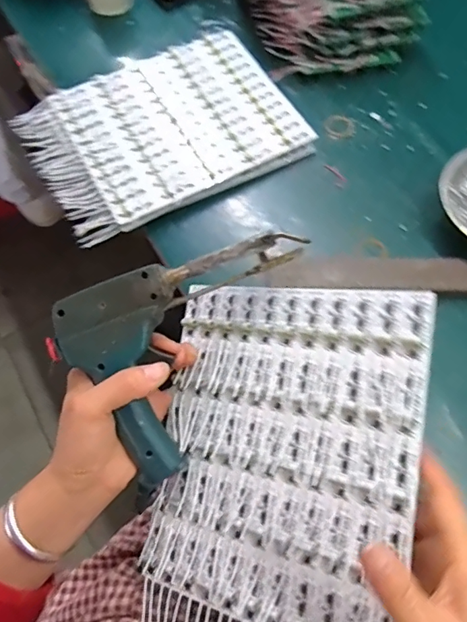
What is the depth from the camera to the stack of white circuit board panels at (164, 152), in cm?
53.8
